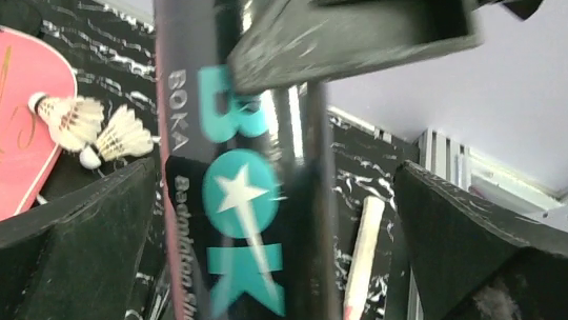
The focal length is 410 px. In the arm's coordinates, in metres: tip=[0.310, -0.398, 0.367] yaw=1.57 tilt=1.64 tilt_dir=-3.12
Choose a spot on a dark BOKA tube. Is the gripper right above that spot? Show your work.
Dark BOKA tube: pixel (248, 170)
Spot straight below the gripper: (274, 171)
Gap right in the picture ≈ -0.013 m
Gap up in the picture ≈ -0.013 m
Picture right, in the arm's axes = (cos(yaw), sin(yaw)) = (cos(1.57), sin(1.57)) = (0.001, 1.000)
Picture up, in the arm's axes = (-sin(yaw), cos(yaw)) = (-1.000, 0.001)
Move = gap right * picture right + gap up * picture up = -0.013 * (0.001, 1.000) + (-0.013) * (-1.000, 0.001) = (0.013, -0.013) m
Goal = tip + move = (0.310, -0.398) + (0.013, -0.013) = (0.323, -0.411) m
Distance to move = sqrt(0.013^2 + (-0.013)^2) = 0.018 m
Lined up (within 0.02 m)? 0.018 < 0.02, so yes
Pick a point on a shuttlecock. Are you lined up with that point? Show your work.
Shuttlecock: pixel (75, 119)
Spot straight below the gripper: (274, 171)
Gap right in the picture ≈ -0.159 m
Gap up in the picture ≈ 0.245 m
Picture right, in the arm's axes = (cos(yaw), sin(yaw)) = (cos(1.57), sin(1.57)) = (0.001, 1.000)
Picture up, in the arm's axes = (-sin(yaw), cos(yaw)) = (-1.000, 0.001)
Move = gap right * picture right + gap up * picture up = -0.159 * (0.001, 1.000) + 0.245 * (-1.000, 0.001) = (-0.245, -0.159) m
Goal = tip + move = (0.310, -0.398) + (-0.245, -0.159) = (0.065, -0.557) m
Distance to move = sqrt((-0.245)^2 + (-0.159)^2) = 0.292 m
Lined up (within 0.02 m)? 0.292 >= 0.02, so no
